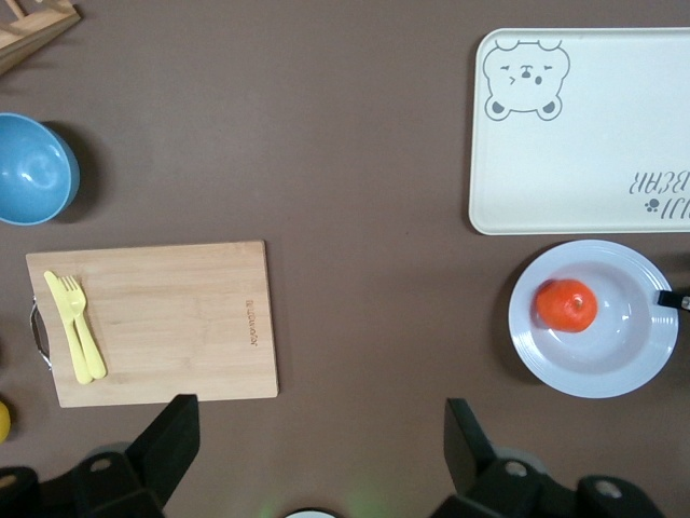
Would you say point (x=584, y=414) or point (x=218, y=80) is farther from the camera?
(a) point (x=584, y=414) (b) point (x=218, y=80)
(a)
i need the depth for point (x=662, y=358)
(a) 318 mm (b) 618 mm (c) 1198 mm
(b)
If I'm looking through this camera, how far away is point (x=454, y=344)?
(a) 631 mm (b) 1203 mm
(a)
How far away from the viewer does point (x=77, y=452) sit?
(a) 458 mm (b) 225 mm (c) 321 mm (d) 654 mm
(d)
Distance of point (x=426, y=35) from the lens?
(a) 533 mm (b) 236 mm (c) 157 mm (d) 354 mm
(a)
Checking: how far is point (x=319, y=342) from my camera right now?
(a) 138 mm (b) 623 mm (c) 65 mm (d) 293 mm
(b)
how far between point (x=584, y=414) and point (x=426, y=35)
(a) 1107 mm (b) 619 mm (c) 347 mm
(b)
